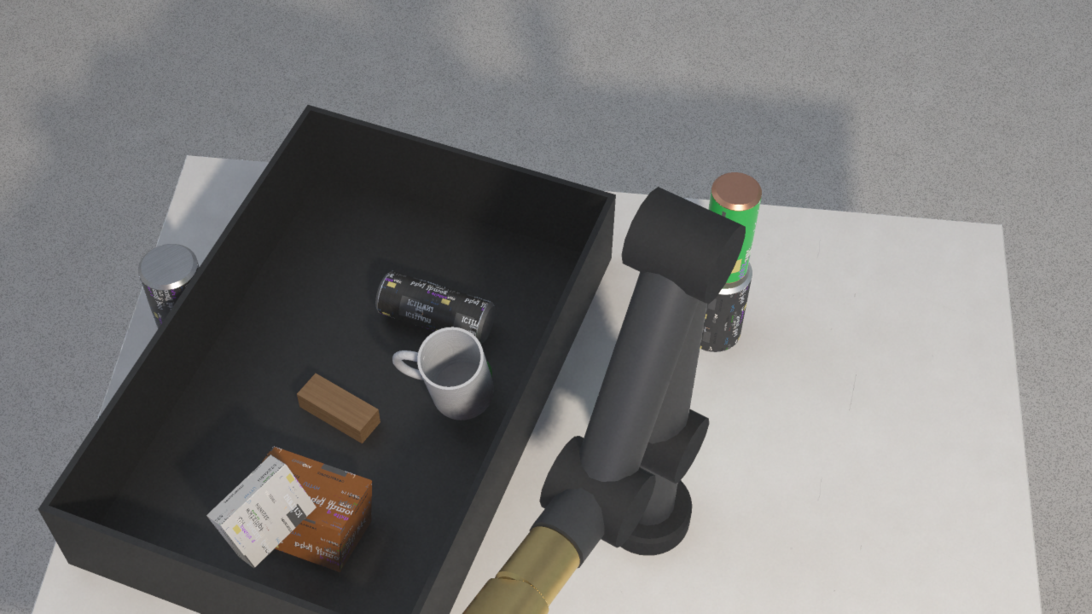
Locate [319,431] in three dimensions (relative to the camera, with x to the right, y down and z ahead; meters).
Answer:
(-0.256, 0.140, 1.656)

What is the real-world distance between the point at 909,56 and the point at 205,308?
192.2 cm

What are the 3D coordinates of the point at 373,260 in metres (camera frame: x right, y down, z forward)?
(-0.212, -0.057, 1.802)

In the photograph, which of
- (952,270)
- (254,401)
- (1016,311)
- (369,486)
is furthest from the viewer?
(1016,311)

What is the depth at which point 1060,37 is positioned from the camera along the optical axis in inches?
124.07

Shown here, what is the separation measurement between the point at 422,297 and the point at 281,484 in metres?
0.33

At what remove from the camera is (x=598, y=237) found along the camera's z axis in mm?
1690

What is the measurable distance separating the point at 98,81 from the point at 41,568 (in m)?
1.12

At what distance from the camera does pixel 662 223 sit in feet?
3.92

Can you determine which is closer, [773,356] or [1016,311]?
[773,356]

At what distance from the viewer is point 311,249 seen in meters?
1.81

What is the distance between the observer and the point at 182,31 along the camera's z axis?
10.307ft

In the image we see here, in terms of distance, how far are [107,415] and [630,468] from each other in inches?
23.14

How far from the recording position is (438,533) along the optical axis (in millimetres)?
1581

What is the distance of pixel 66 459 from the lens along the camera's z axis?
98.91 inches

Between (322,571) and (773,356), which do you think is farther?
(773,356)

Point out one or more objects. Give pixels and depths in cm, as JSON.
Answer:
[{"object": "mug", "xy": [451, 368], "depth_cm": 165.5}, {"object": "can", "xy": [433, 305], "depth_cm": 170.0}]

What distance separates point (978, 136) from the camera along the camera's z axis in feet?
9.77
